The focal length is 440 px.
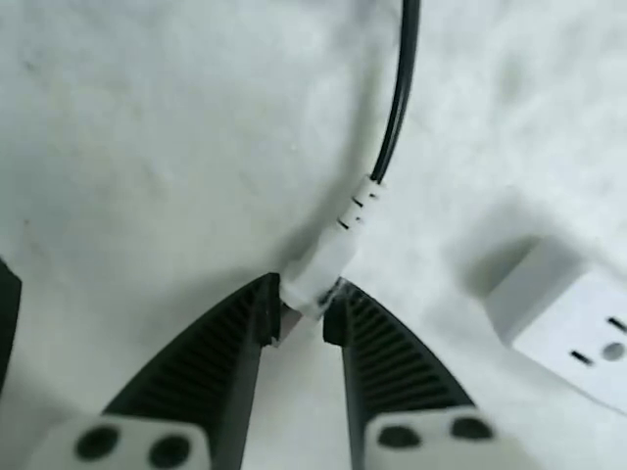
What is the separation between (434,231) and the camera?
0.129m

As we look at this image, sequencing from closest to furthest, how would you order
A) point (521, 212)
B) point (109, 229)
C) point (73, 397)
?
point (521, 212) < point (109, 229) < point (73, 397)

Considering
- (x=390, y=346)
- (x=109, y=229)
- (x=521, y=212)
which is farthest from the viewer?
(x=109, y=229)

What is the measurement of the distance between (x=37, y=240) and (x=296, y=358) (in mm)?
96

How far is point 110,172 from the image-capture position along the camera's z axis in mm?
138

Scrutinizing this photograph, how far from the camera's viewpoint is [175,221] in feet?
0.460

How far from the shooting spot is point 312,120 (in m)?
0.124

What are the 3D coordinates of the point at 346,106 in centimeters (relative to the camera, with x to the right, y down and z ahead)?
(1.0, -3.3, 12.1)

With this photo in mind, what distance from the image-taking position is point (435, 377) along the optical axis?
9.1 centimetres

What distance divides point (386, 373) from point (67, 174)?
4.49 inches

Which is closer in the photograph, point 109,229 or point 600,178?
point 600,178

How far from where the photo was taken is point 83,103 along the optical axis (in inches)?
5.24

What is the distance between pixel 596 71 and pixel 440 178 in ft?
0.146

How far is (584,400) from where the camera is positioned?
0.140 meters

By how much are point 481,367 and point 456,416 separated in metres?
0.071

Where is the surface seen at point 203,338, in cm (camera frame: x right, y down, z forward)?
(-2.4, 2.5, 10.4)

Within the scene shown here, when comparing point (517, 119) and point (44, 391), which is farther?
point (44, 391)

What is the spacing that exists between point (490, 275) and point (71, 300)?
0.455 ft

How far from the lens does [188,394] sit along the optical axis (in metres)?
0.087

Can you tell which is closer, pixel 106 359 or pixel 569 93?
pixel 569 93

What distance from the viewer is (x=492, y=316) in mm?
125

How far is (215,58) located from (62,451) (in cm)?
9.9

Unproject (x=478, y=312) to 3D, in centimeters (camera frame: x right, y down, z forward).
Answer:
(5.2, 2.5, 13.5)
